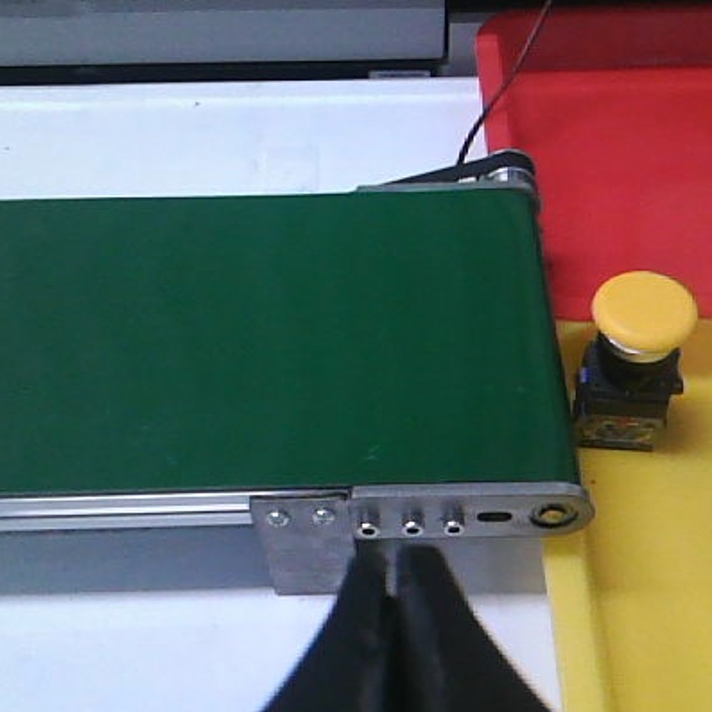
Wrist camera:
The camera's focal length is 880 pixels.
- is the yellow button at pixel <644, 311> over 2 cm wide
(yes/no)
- yes
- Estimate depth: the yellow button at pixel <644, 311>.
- 324 mm
